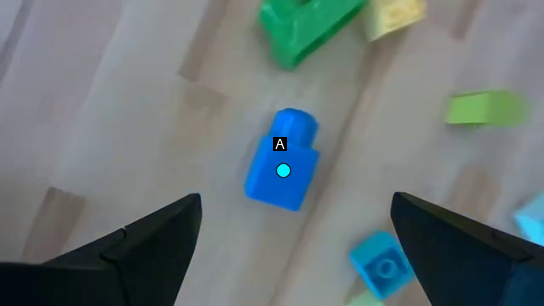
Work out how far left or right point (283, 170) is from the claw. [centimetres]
0.5 centimeters left.
